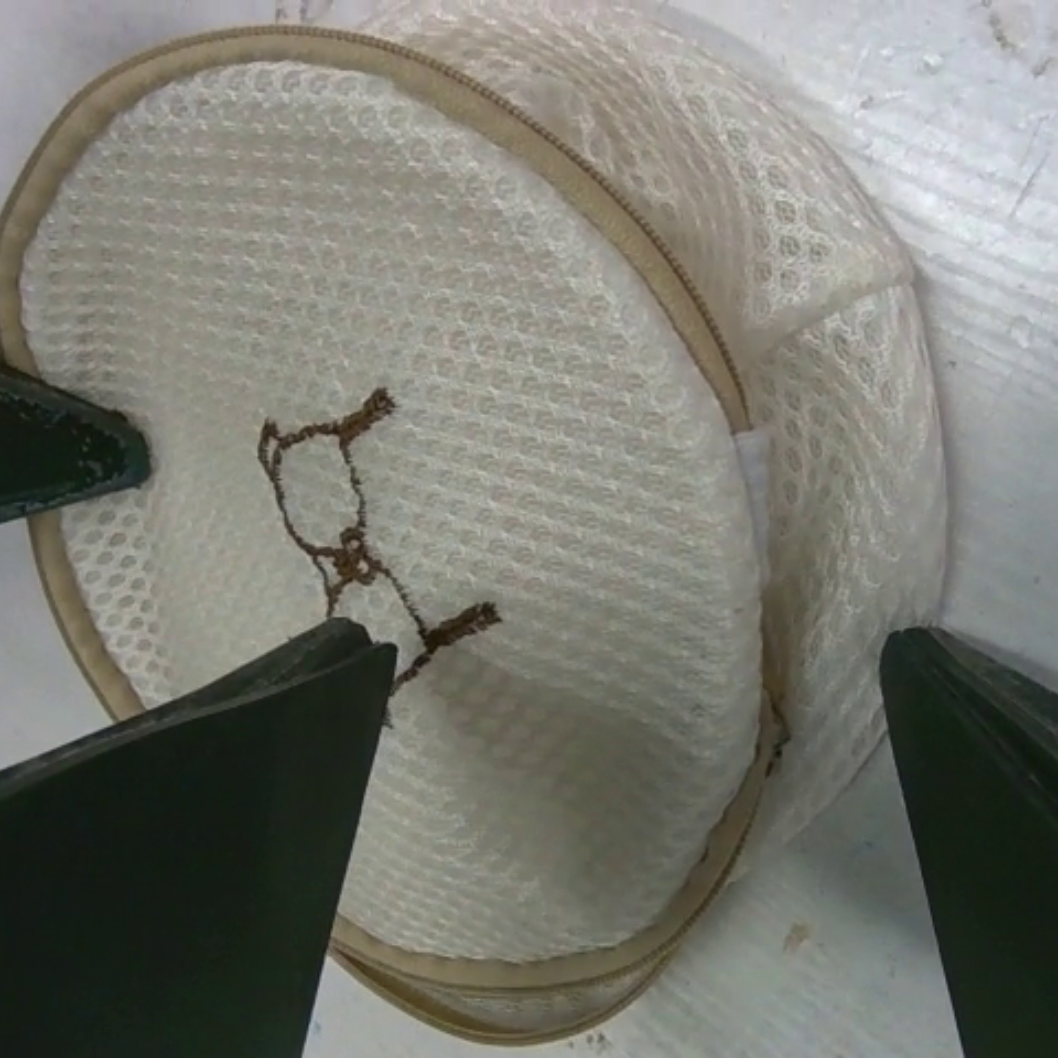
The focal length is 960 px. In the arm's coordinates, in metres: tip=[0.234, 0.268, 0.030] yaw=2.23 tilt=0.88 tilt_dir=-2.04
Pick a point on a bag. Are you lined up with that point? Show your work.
Bag: at (466, 274)
Going straight down, the gripper lands at: (630, 644)
Offset right in the image: about -0.020 m
Offset up in the image: about 0.056 m
Image right, in the arm's axes = (cos(yaw), sin(yaw)) = (cos(2.23), sin(2.23)) = (-0.612, 0.790)
Image up, in the arm's axes = (-sin(yaw), cos(yaw)) = (-0.790, -0.612)
Move = offset right * image right + offset up * image up = -0.020 * (-0.612, 0.790) + 0.056 * (-0.790, -0.612) = (-0.032, -0.050) m
Target = tip + move = (0.234, 0.268) + (-0.032, -0.050) = (0.202, 0.218) m
Length of the move = sqrt((-0.032)^2 + (-0.050)^2) = 0.059 m
Lined up (within 0.02 m)? 0.059 >= 0.02, so no
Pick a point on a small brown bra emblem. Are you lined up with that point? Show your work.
Small brown bra emblem: at (349, 563)
Going straight down, the gripper lands at: (630, 644)
Offset right in the image: about -0.054 m
Offset up in the image: about 0.010 m
Image right, in the arm's axes = (cos(yaw), sin(yaw)) = (cos(2.23), sin(2.23)) = (-0.612, 0.790)
Image up, in the arm's axes = (-sin(yaw), cos(yaw)) = (-0.790, -0.612)
Move = offset right * image right + offset up * image up = -0.054 * (-0.612, 0.790) + 0.010 * (-0.790, -0.612) = (0.025, -0.049) m
Target = tip + move = (0.234, 0.268) + (0.025, -0.049) = (0.259, 0.219) m
Length of the move = sqrt(0.025^2 + (-0.049)^2) = 0.055 m
Lined up (within 0.02 m)? 0.055 >= 0.02, so no
